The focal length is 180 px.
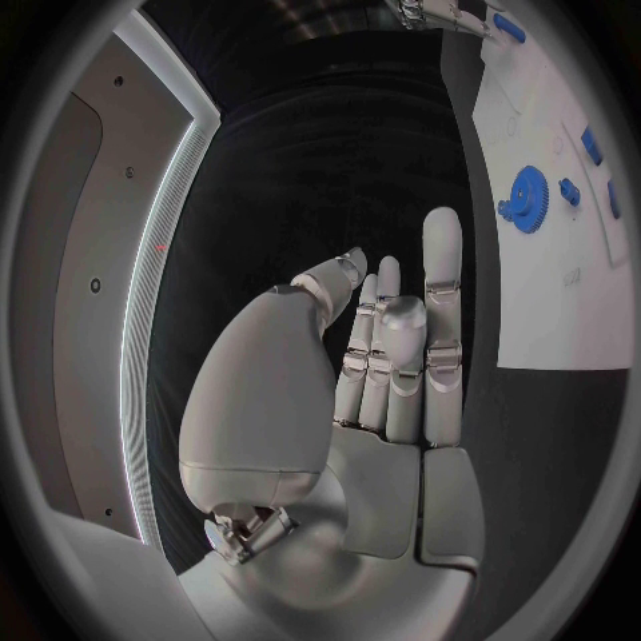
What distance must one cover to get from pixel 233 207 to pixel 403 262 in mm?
872

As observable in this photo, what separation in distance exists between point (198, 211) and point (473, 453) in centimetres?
152.5

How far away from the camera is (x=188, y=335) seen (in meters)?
0.844

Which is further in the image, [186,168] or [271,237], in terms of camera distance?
[186,168]

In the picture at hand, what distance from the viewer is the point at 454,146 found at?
0.495 meters

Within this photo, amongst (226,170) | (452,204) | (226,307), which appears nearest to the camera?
(452,204)

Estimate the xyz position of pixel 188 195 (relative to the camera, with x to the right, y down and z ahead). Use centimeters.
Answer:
(-106.4, -80.1, 107.8)

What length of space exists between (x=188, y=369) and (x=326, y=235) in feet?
2.911

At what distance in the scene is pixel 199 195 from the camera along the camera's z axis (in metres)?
1.007

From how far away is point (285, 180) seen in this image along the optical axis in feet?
2.436

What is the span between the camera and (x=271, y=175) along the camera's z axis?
0.776 meters

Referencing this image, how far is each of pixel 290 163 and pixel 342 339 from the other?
2.346 ft

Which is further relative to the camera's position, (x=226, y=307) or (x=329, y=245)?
(x=226, y=307)

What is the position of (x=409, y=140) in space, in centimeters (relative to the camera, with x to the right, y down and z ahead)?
(35.7, -60.3, 56.5)

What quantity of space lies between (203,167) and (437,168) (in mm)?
1582

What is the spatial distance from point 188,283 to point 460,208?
1345mm

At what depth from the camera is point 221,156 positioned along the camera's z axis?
99.1cm

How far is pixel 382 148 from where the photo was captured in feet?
1.978

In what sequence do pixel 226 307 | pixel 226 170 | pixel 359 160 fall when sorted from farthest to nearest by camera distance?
pixel 226 170, pixel 226 307, pixel 359 160

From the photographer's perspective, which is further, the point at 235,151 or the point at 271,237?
the point at 235,151

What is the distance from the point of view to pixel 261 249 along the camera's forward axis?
0.732m

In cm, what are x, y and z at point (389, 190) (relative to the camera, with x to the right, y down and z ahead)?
(24.2, -38.8, 58.1)

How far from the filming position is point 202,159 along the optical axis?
1.104 metres
